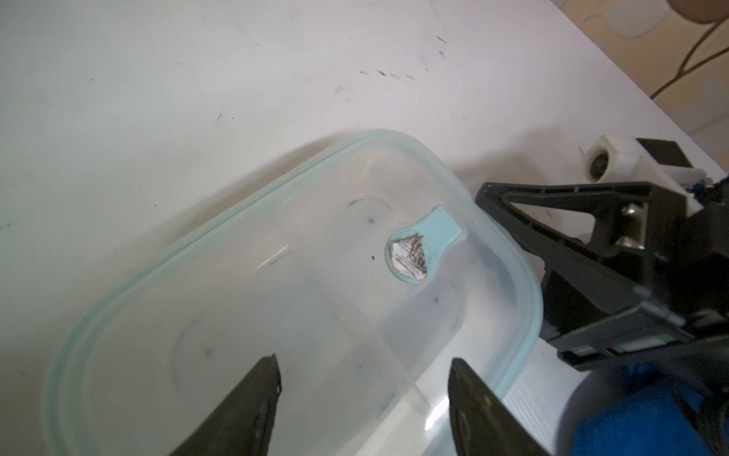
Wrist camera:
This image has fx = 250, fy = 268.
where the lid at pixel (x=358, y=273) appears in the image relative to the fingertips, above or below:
above
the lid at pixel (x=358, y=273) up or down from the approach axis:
down
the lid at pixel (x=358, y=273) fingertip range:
0.092 m
